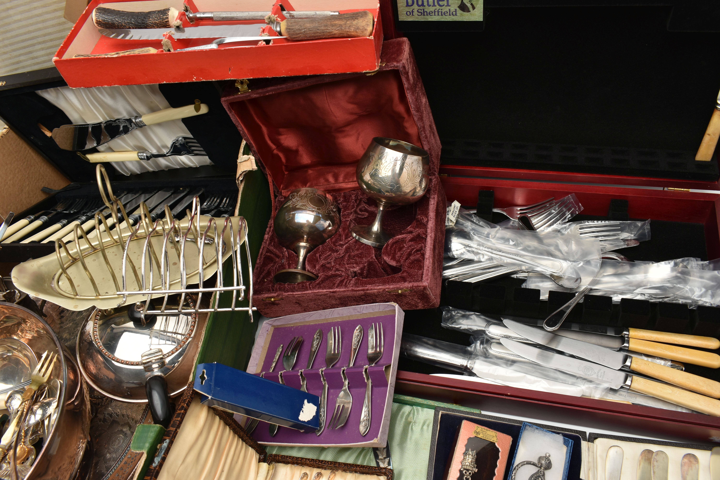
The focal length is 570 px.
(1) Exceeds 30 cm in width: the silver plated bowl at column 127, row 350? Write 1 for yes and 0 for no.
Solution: 0
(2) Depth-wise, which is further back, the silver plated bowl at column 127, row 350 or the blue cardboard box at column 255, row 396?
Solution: The silver plated bowl
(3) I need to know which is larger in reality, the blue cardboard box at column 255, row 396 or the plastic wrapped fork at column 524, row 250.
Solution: The plastic wrapped fork
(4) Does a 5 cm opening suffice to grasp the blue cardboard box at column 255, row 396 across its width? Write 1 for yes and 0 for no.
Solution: 1
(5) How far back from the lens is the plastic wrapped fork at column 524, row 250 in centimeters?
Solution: 71.8 cm
